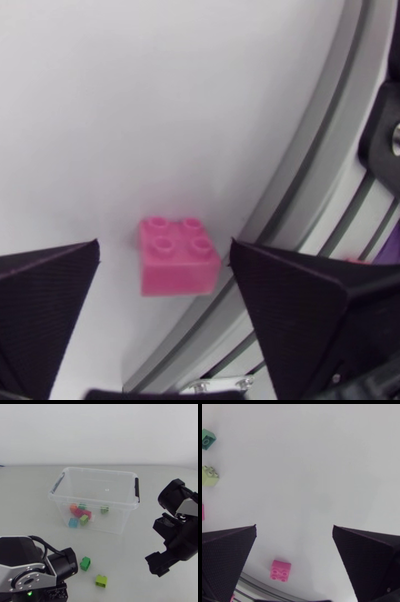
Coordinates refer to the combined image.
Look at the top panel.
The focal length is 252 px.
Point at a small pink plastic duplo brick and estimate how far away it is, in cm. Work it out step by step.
Pixel: (177, 256)
Endpoints: (140, 256), (218, 256)
Span in pixels = 218 − 140 = 78 px
Real span ≈ 3.1 cm
Distance = focal length × real span / span in pixels = 252 × 3.1 / 78 = 10.0 cm
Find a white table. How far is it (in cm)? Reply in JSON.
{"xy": [41, 111], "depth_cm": 9.3}
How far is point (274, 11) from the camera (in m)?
0.09
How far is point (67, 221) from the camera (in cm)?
11.4
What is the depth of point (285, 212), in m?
0.10
